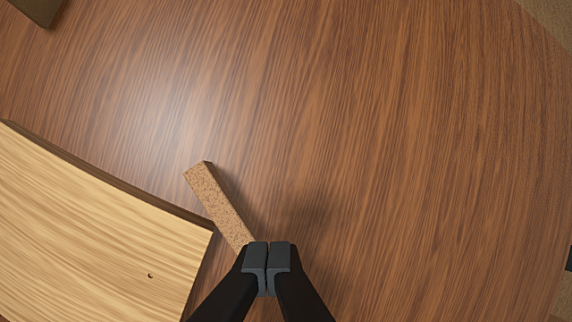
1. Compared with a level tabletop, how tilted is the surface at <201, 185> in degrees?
0
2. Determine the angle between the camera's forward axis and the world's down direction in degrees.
10
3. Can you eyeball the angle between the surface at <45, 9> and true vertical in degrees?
0
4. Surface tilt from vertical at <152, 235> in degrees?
90
